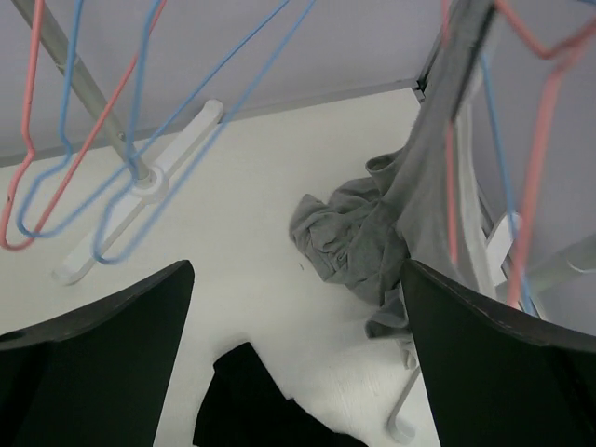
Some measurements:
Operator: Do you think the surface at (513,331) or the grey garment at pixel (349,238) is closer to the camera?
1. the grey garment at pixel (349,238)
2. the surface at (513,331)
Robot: 2
